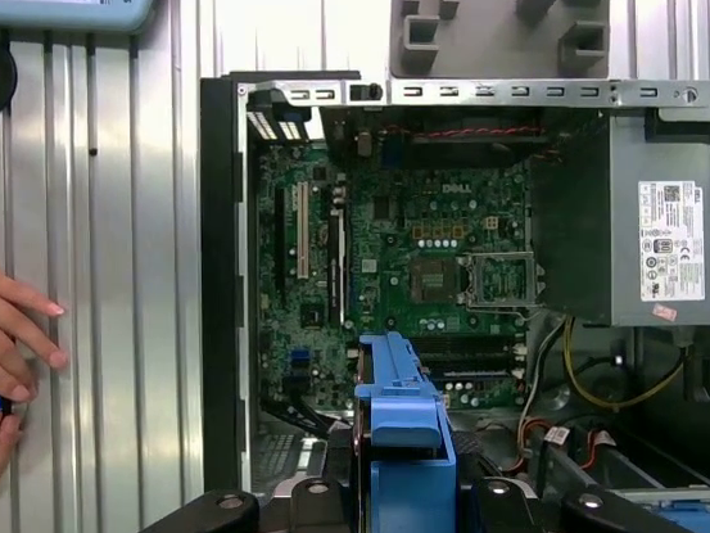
The depth of the surface at (682, 352) is 0.398 m.
Between the surface at (530, 367) and the surface at (206, 396), the nearer to the camera turns out to be the surface at (206, 396).
A string stretched from the surface at (609, 483) to the surface at (387, 487) would measure 0.331 m.
Judging by eye, the surface at (609, 483) is 0.379 m from the camera.
